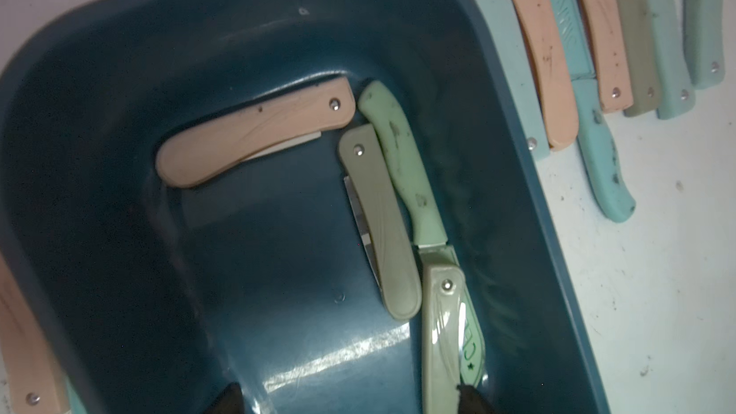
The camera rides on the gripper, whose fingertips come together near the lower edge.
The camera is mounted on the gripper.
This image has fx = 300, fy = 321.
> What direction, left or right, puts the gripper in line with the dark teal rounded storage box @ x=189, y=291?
I'm going with left.
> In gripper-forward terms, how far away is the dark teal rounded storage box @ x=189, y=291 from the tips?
Approx. 5.7 centimeters.
